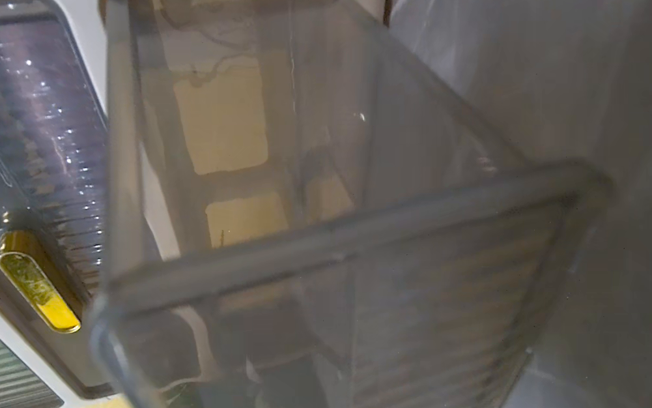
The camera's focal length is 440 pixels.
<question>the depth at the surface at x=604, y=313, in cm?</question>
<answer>8 cm</answer>
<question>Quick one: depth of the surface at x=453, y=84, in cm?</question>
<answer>11 cm</answer>
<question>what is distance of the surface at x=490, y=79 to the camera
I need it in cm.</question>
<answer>10 cm</answer>
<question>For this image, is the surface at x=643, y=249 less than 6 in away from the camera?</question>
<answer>yes</answer>
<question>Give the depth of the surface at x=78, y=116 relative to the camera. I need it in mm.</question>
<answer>139 mm</answer>
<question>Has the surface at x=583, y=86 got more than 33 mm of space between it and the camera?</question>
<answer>yes</answer>
